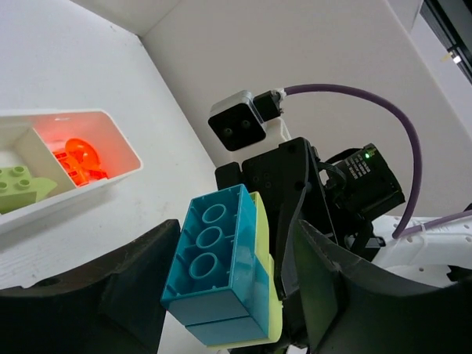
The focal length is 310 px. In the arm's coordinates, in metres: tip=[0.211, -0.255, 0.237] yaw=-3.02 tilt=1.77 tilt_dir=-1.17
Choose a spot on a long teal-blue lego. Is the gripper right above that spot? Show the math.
Long teal-blue lego: pixel (216, 286)
Going straight down, the gripper lands at: (239, 225)
Gap right in the picture ≈ -0.002 m
Gap up in the picture ≈ -0.035 m
Picture right, in the arm's axes = (cos(yaw), sin(yaw)) = (cos(-3.02), sin(-3.02)) = (-0.993, -0.121)
Picture up, in the arm's axes = (-sin(yaw), cos(yaw)) = (0.121, -0.993)
Move = gap right × picture right + gap up × picture up = -0.002 × (-0.993, -0.121) + (-0.035) × (0.121, -0.993) = (-0.002, 0.035) m
Goal = tip + move = (0.211, -0.255) + (-0.002, 0.035) = (0.209, -0.220) m
Distance to move = √((-0.002)² + 0.035²) = 0.035 m
Lined up (within 0.02 m)? 0.035 ≥ 0.02, so no
